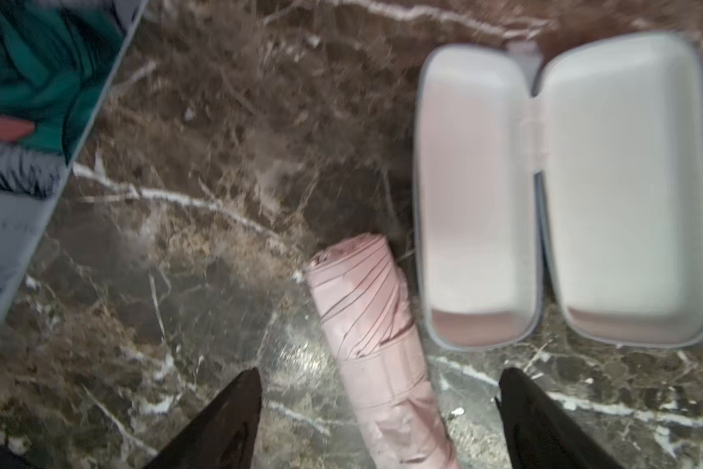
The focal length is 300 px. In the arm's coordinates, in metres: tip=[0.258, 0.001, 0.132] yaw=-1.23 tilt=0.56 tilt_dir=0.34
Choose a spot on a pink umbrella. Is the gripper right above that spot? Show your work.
Pink umbrella: pixel (371, 337)
Where the gripper would land: (375, 322)
Offset right in the picture ≈ -0.003 m
Offset up in the picture ≈ -0.008 m
Picture right, in the arm's axes = (cos(yaw), sin(yaw)) = (cos(-1.23), sin(-1.23)) = (0.334, -0.942)
Picture up, in the arm's axes = (-sin(yaw), cos(yaw)) = (0.942, 0.334)
Move = offset right × picture right + offset up × picture up = -0.003 × (0.334, -0.942) + (-0.008) × (0.942, 0.334) = (-0.009, 0.000) m
Target = tip + move = (0.258, 0.001) + (-0.009, 0.000) = (0.249, 0.001) m
Distance to move = √((-0.009)² + 0.000²) = 0.009 m
Lined up (within 0.02 m)? 0.009 < 0.02, so yes
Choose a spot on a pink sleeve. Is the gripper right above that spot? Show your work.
Pink sleeve: pixel (387, 363)
Where the gripper would land: (375, 322)
Offset right in the picture ≈ 0.007 m
Offset up in the picture ≈ -0.020 m
Picture right, in the arm's axes = (cos(yaw), sin(yaw)) = (cos(-1.23), sin(-1.23)) = (0.334, -0.942)
Picture up, in the arm's axes = (-sin(yaw), cos(yaw)) = (0.942, 0.334)
Move = offset right × picture right + offset up × picture up = 0.007 × (0.334, -0.942) + (-0.020) × (0.942, 0.334) = (-0.017, -0.013) m
Target = tip + move = (0.258, 0.001) + (-0.017, -0.013) = (0.241, -0.012) m
Distance to move = √((-0.017)² + (-0.013)²) = 0.021 m
Lined up (within 0.02 m)? 0.021 ≥ 0.02, so no
